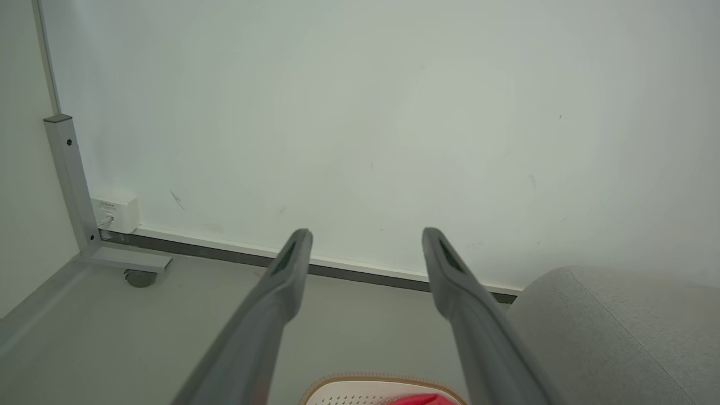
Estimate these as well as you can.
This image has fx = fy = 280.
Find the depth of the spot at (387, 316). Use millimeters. Approximately 765 millimeters.
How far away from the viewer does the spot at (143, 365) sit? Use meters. It's roughly 0.507 meters from the lens.
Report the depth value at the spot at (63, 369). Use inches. Depth: 18.1 inches.
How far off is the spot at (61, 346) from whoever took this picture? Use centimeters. Depth: 48.7 centimeters.
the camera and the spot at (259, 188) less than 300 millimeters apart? no
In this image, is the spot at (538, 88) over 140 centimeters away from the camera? no
